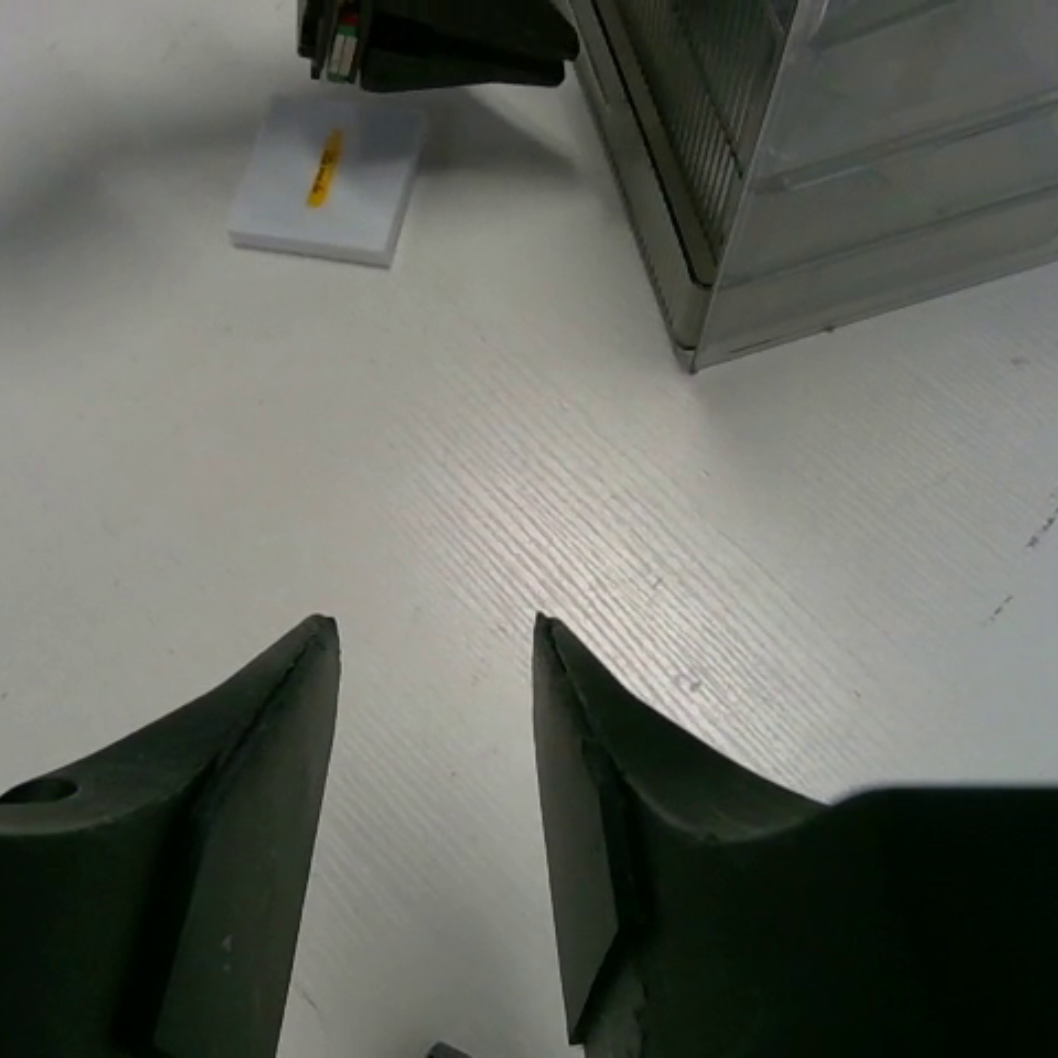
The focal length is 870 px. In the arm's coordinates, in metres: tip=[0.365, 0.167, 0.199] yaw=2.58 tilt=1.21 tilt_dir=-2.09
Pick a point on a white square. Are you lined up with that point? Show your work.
White square: pixel (325, 192)
Where the gripper would land if lowered straight down: (502, 739)
Gap right in the image ≈ -0.078 m
Gap up in the image ≈ 0.238 m
Image right, in the arm's axes = (cos(yaw), sin(yaw)) = (cos(2.58), sin(2.58)) = (-0.846, 0.533)
Image up, in the arm's axes = (-sin(yaw), cos(yaw)) = (-0.533, -0.846)
Move = gap right × image right + gap up × image up = -0.078 × (-0.846, 0.533) + 0.238 × (-0.533, -0.846) = (-0.061, -0.243) m
Goal = tip + move = (0.365, 0.167) + (-0.061, -0.243) = (0.304, -0.076) m
Length of the move = √((-0.061)² + (-0.243)²) = 0.251 m
Lined up (within 0.02 m)? 0.251 ≥ 0.02, so no
